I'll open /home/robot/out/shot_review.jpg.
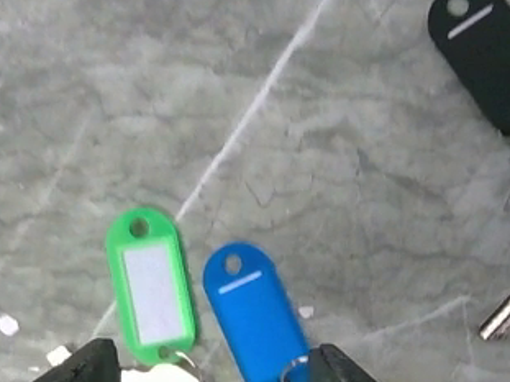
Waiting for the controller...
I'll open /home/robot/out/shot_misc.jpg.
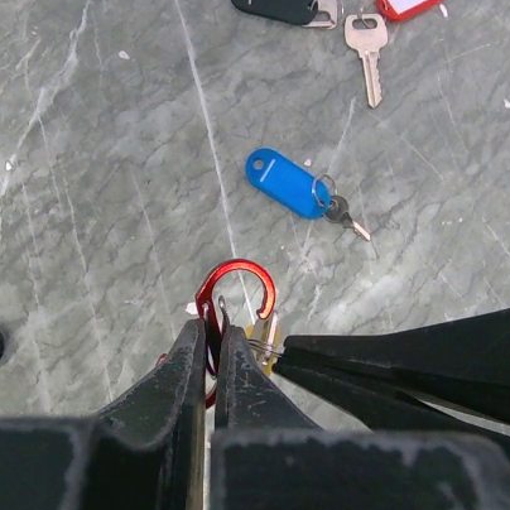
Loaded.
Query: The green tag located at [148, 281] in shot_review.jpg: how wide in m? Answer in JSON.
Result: {"estimate_m": 0.023}
